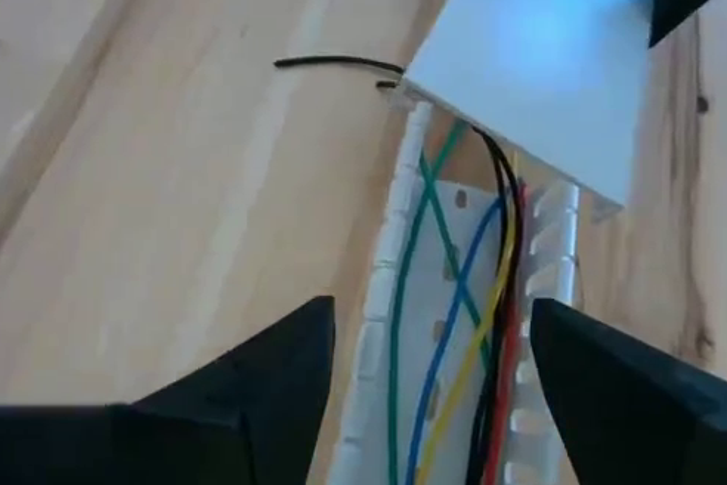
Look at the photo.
how far in front of the tool tip is the thin black curved strip at (x=334, y=59), along the approach Answer: around 13.2 cm
As the gripper's camera sees it, which way, up or down, to aim at the thin black curved strip at (x=334, y=59)? Answer: up
Right or left: which way to slide the gripper toward the thin black curved strip at (x=334, y=59)? Answer: left
